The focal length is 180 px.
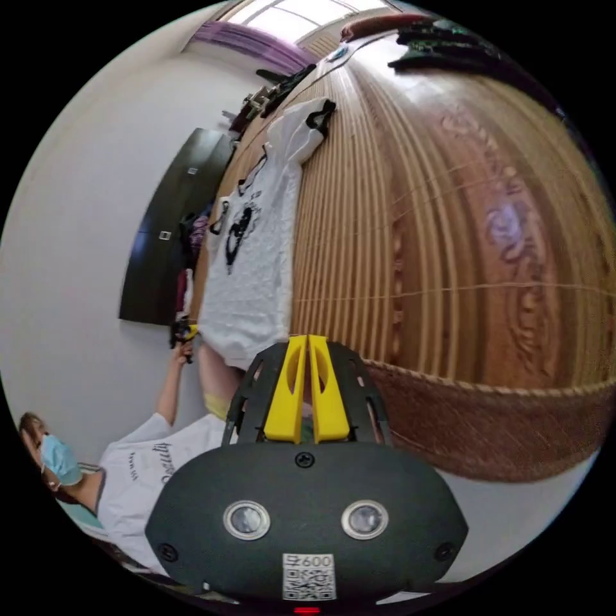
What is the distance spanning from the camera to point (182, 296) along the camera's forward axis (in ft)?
5.019

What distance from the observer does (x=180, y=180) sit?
180.1cm

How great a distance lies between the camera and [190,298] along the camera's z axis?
5.090 ft

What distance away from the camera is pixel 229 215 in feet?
2.846

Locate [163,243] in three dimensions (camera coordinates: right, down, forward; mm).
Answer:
(-1898, -949, 1825)

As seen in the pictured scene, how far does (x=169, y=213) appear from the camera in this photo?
180.3 centimetres

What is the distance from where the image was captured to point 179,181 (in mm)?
1798

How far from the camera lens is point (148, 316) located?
1.789 meters

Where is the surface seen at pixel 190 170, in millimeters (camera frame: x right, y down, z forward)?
(-1764, -2187, 1857)

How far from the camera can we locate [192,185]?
193.0 centimetres

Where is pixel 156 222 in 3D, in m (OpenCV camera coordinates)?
(-2.014, -1.241, 1.713)

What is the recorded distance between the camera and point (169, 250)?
1896 mm
